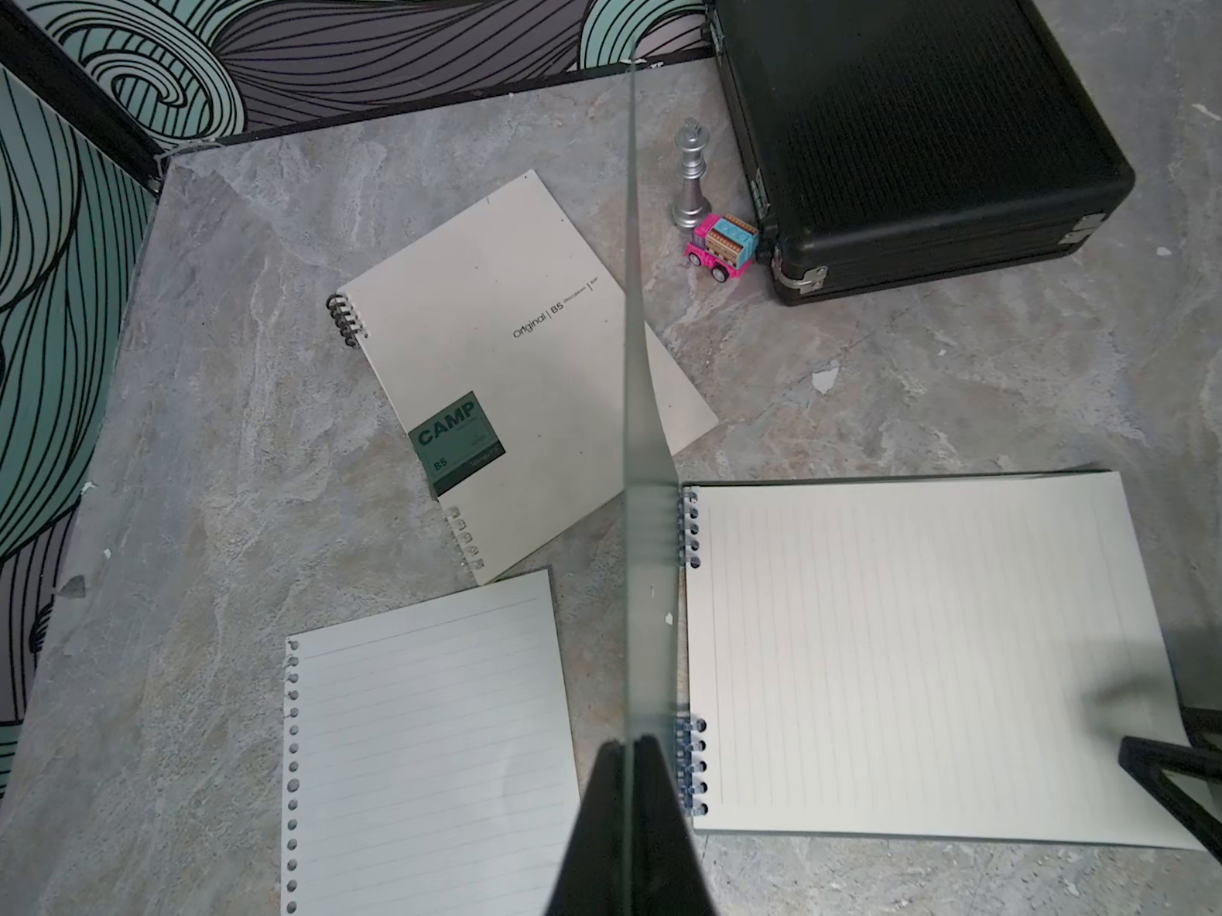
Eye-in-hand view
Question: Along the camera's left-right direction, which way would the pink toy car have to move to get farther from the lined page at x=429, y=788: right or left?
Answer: Right

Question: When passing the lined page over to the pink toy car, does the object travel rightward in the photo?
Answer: Yes

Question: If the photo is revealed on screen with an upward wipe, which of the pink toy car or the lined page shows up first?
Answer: The lined page

